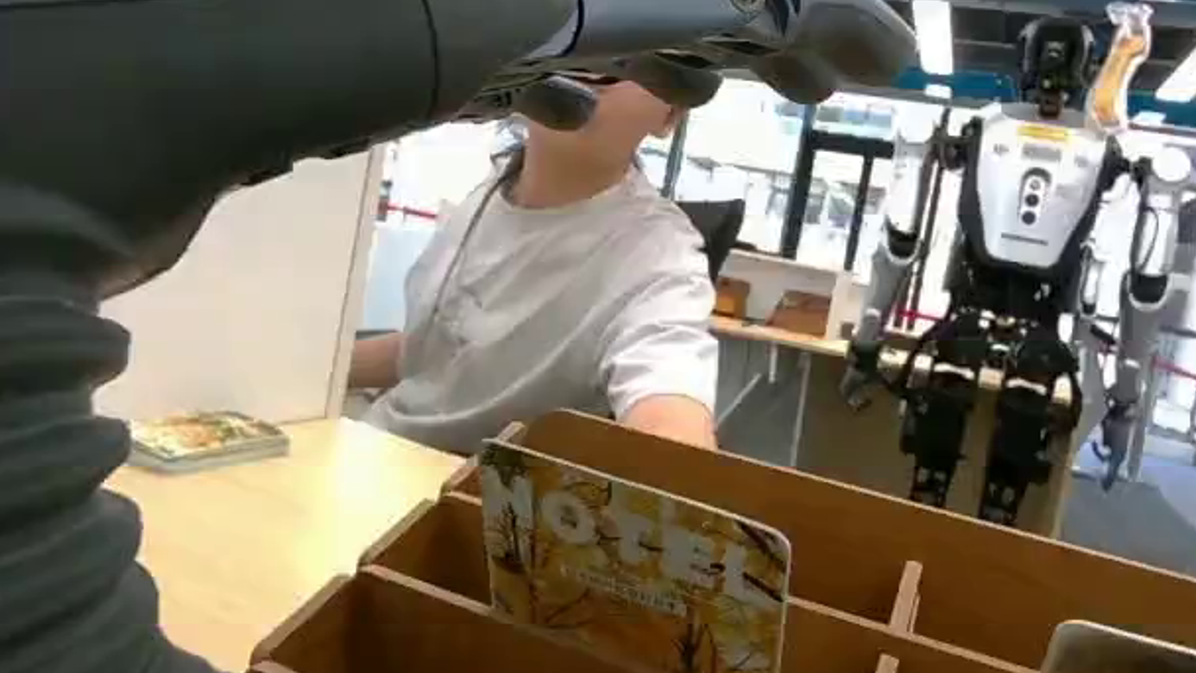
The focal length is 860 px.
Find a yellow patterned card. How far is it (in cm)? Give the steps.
Location: (632, 567)
Edges: (484, 522), (784, 622)
Size in the image = √((784 − 484)² + (622 − 522)²) = 316 px
Physical size ≈ 4.7 cm
Depth = focal length × physical size / size in the image = 860 × 4.7 / 316 = 12.8 cm
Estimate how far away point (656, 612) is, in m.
0.126
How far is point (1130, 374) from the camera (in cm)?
185.9
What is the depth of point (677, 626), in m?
0.126
